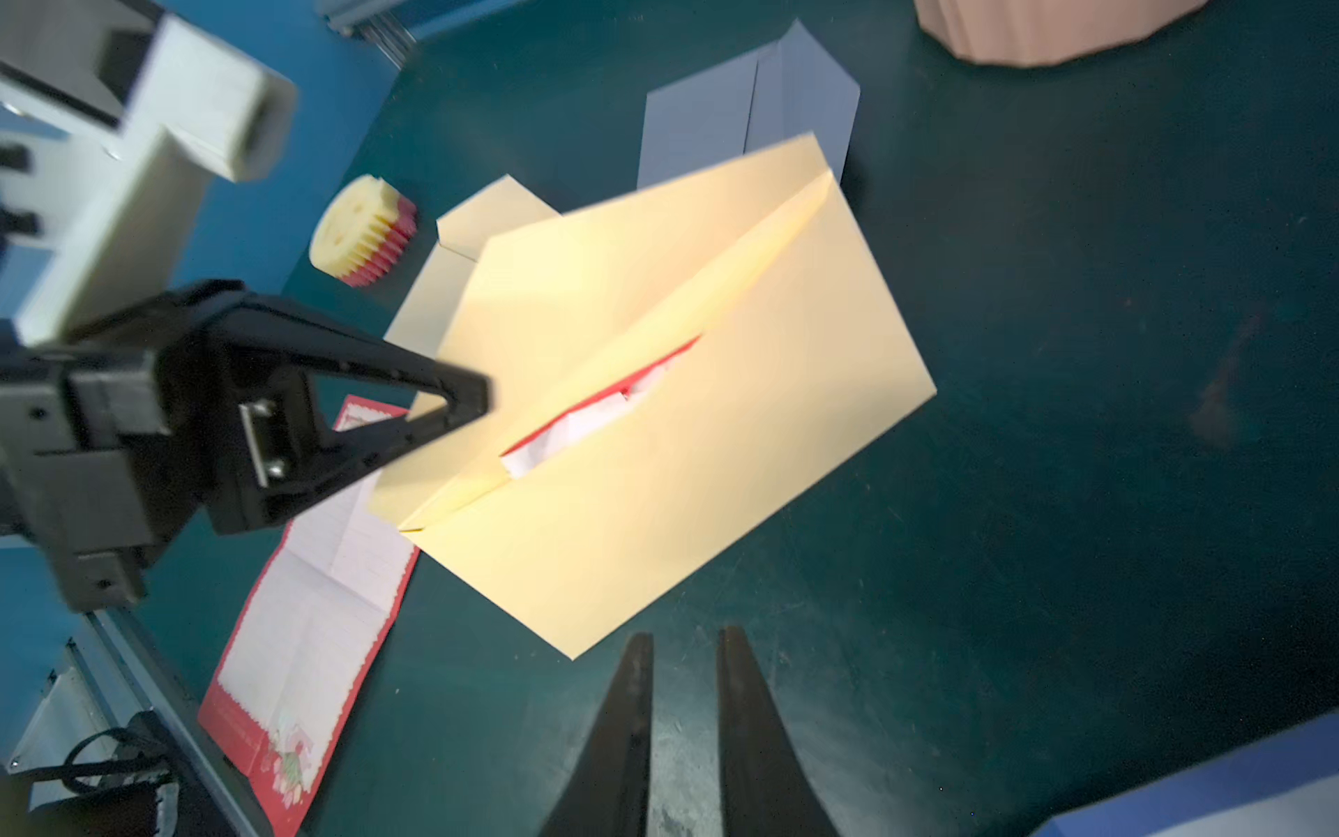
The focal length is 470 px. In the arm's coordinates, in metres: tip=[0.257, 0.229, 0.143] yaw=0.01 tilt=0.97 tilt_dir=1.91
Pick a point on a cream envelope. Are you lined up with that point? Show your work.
Cream envelope: at (727, 259)
Spot straight below the gripper: (672, 661)
Offset right in the picture ~ 0.005 m
Offset up in the picture ~ 0.121 m
Picture right, in the arm's axes = (cos(yaw), sin(yaw)) = (cos(0.01), sin(0.01)) = (1.000, 0.010)
Picture up, in the arm's axes = (-sin(yaw), cos(yaw)) = (-0.010, 1.000)
Move = offset right * picture right + offset up * picture up = 0.005 * (1.000, 0.010) + 0.121 * (-0.010, 1.000) = (0.004, 0.121) m
Goal = tip + move = (0.257, 0.229) + (0.004, 0.121) = (0.261, 0.350) m
Length of the move = sqrt(0.004**2 + 0.121**2) = 0.121 m
Lined up (within 0.02 m)? 0.121 >= 0.02, so no
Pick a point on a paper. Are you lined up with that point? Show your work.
Paper: at (783, 91)
Spot straight below the gripper: (672, 661)
Offset right in the picture ~ 0.024 m
Offset up in the picture ~ 0.306 m
Picture right, in the arm's axes = (cos(yaw), sin(yaw)) = (cos(0.01), sin(0.01)) = (1.000, 0.010)
Picture up, in the arm's axes = (-sin(yaw), cos(yaw)) = (-0.010, 1.000)
Move = offset right * picture right + offset up * picture up = 0.024 * (1.000, 0.010) + 0.306 * (-0.010, 1.000) = (0.021, 0.306) m
Goal = tip + move = (0.257, 0.229) + (0.021, 0.306) = (0.278, 0.535) m
Length of the move = sqrt(0.021**2 + 0.306**2) = 0.307 m
Lined up (within 0.02 m)? 0.307 >= 0.02, so no
